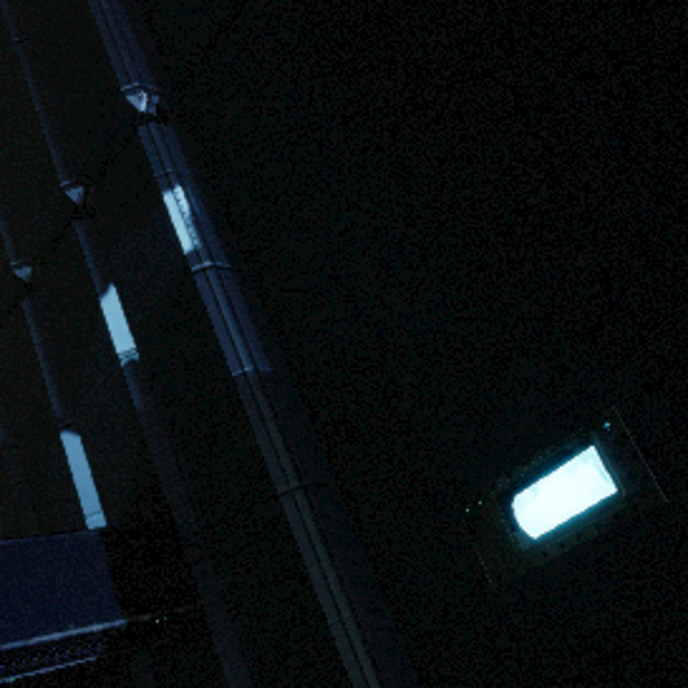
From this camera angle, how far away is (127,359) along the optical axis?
5.44 metres

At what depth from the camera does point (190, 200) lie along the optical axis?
5.21 metres

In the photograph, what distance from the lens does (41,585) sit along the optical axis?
4076 mm

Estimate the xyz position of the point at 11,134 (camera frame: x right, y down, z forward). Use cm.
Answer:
(-269, -164, 668)

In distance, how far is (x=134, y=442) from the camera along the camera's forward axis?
5.27 m

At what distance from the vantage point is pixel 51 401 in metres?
6.05

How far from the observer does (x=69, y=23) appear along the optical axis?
20.0ft

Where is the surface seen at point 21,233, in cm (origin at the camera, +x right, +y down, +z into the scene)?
(-256, -84, 649)

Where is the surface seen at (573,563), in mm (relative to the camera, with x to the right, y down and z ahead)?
(973, 951, 3367)

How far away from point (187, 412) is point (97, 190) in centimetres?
186

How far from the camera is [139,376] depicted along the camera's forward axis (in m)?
5.38

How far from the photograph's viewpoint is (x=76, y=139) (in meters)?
5.96

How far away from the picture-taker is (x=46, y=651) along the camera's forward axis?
4.21m

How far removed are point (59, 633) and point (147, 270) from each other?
2.34 meters
